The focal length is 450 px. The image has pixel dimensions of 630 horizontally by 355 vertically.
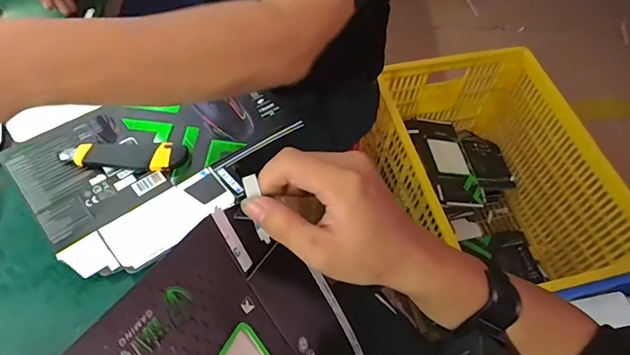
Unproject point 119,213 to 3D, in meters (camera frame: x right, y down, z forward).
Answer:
(-0.248, 0.045, 0.576)

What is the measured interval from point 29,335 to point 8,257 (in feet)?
0.345

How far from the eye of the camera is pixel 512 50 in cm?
128.4

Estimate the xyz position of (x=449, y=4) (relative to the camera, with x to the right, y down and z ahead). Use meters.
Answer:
(0.655, -0.842, 2.193)

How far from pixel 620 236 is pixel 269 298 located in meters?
1.159

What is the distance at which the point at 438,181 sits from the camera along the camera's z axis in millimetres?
1346

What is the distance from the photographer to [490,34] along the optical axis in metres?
2.285

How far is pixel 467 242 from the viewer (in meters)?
1.399

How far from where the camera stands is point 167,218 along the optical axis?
0.567m

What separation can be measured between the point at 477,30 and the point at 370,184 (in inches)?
86.81

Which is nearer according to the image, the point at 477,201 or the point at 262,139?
the point at 262,139

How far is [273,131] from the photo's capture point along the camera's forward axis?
0.684 metres

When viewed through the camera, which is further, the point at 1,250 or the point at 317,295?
the point at 1,250

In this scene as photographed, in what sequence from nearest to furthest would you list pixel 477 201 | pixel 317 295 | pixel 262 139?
pixel 317 295, pixel 262 139, pixel 477 201

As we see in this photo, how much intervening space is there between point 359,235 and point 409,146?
0.832 meters

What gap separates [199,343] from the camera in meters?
0.258

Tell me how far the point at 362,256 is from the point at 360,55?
0.639m

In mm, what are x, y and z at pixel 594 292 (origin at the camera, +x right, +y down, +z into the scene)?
(623, 257, 997)

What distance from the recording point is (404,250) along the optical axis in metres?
0.315

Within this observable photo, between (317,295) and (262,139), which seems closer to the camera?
(317,295)

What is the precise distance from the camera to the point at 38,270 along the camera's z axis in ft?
1.759

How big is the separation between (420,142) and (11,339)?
1.156 m

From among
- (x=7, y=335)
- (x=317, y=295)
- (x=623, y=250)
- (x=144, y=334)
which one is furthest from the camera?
(x=623, y=250)
